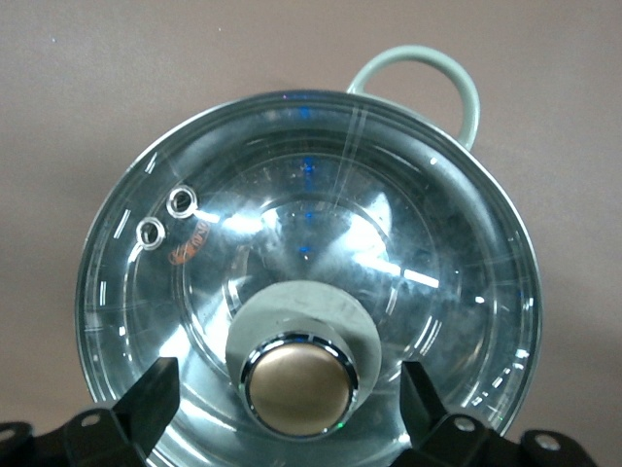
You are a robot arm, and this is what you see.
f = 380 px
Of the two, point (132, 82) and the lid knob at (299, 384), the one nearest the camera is the lid knob at (299, 384).
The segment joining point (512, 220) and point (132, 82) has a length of 29.9 cm.
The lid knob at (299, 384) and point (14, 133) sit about 33.1 cm from each other.
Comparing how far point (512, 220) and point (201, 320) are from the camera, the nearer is point (512, 220).
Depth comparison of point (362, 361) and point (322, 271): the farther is point (322, 271).
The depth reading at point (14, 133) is 31.1 cm.
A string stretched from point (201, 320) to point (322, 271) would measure 8.0 cm.
